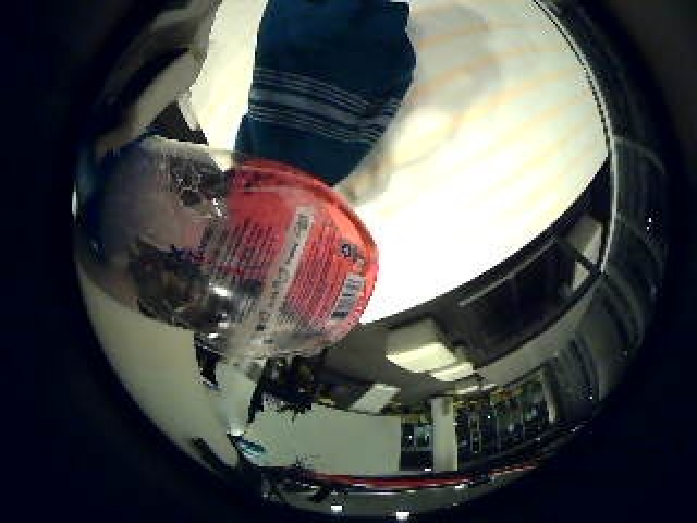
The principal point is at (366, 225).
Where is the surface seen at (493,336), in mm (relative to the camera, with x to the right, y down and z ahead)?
(1409, 1407, 1323)

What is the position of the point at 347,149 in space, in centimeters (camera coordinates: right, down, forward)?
(-3.1, -8.3, 19.3)

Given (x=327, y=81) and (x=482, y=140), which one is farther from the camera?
(x=482, y=140)

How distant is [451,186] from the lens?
0.246 metres

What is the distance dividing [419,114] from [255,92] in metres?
0.226

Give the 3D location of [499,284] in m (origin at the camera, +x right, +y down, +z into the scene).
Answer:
(0.997, 0.535, 1.011)

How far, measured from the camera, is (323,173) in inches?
7.76

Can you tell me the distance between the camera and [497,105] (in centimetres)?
19.0

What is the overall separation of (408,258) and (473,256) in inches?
5.30

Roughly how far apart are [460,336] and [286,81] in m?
2.097

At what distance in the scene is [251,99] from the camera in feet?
0.495

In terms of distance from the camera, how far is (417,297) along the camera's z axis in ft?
1.099

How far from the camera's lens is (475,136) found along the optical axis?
214 mm

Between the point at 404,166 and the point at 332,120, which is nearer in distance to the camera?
the point at 332,120

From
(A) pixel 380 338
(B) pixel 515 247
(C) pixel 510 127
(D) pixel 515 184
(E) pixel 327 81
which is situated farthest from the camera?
(A) pixel 380 338

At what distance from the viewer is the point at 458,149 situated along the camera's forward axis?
224 millimetres

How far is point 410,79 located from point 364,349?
77.82 inches

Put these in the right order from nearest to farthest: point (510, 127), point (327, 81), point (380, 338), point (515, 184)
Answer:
point (327, 81), point (510, 127), point (515, 184), point (380, 338)

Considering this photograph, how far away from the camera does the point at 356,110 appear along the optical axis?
18.8 centimetres

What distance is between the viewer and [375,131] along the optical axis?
0.622 feet

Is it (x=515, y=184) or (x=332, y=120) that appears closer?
(x=332, y=120)

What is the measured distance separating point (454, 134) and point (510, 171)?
128mm

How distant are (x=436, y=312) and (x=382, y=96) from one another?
1.465 m
